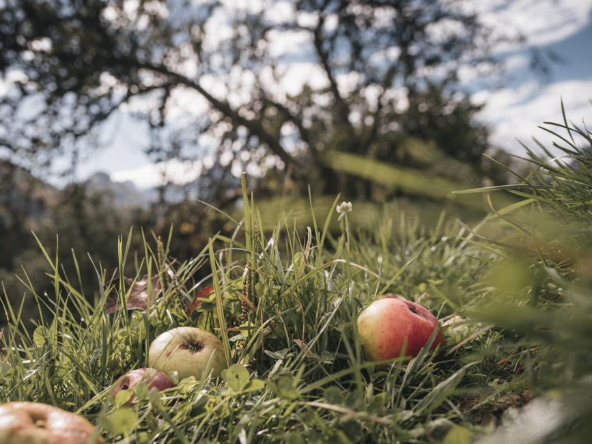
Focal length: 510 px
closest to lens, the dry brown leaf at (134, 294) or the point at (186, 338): point at (186, 338)
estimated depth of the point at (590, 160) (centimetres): 34
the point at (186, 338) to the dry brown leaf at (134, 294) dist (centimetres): 10
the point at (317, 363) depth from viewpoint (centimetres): 34
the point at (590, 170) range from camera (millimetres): 341
